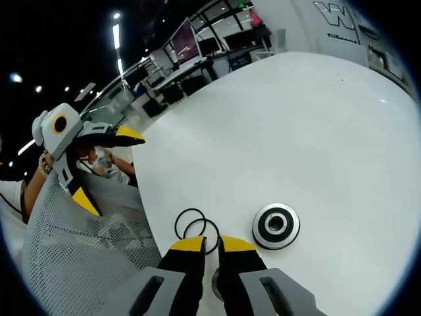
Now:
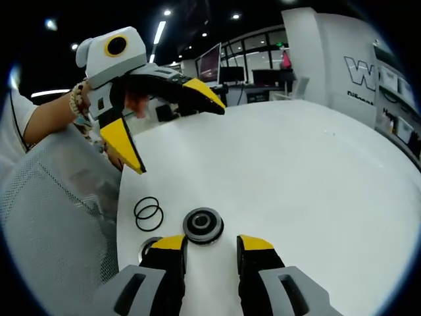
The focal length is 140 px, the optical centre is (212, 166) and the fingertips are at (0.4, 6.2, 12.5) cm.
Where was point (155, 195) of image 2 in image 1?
[191, 204]
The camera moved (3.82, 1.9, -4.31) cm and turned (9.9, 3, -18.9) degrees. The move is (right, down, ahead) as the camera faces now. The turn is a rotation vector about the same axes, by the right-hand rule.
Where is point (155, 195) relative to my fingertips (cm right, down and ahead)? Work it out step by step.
Same point in image 1: (191, 204)
Lens distortion: small
Corrected for the turn = (191, 204) rotated by (-9.9, -3, 18.9) degrees = (166, 221)
Disparity in y = 221 - 195 = 26 px
Pixels from centre = 221 - 166 = 55 px
Depth = (focal length * move down - pixels from centre * move ahead) / disparity = (140 * 1.9 - 55 * (-4.31)) / 26 = (266 - (-237.05)) / 26 = 503.05 / 26 = 19.3 cm
Right of the camera ~ -8.5 cm
Down from the camera ~ 4.4 cm
Offset = (right, down, depth) - fingertips = (-8.5, 4.4, 19.3) - (0.4, 6.2, 12.5) = (-8.9, -1.8, 6.8) cm
Would the fingertips close on that exact spot? no
